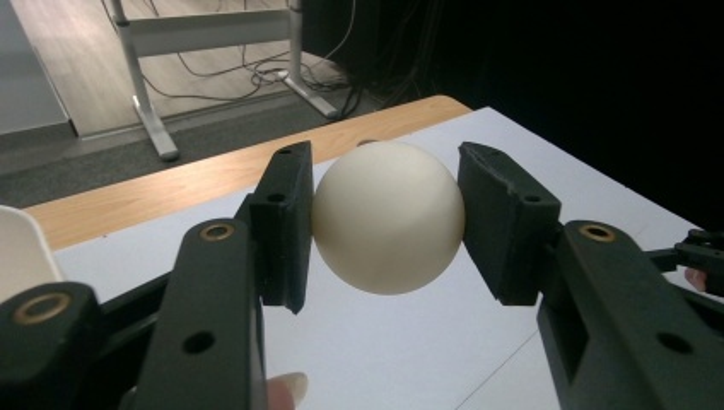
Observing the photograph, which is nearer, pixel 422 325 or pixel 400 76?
pixel 422 325

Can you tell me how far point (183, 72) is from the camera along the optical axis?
2.09 m

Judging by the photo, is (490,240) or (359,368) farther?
(359,368)

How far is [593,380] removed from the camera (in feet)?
0.20

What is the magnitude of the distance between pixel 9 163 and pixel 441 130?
5.361ft

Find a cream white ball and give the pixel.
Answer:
(390, 219)

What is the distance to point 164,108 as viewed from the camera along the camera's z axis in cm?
179.7

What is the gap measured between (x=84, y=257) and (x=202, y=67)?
2144 mm

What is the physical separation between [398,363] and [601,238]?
0.816ft

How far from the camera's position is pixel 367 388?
0.902 ft

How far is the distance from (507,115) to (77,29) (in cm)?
266.1

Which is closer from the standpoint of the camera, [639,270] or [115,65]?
[639,270]

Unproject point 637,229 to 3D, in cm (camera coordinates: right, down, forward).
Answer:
(34.5, 3.1, 46.0)

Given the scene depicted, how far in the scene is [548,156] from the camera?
0.56m

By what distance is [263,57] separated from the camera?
2.38m

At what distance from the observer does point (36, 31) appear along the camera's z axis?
2.24 metres

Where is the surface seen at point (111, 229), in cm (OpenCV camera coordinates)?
(-25.8, 2.5, 37.9)

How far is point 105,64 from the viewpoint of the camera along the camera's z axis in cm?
204.5
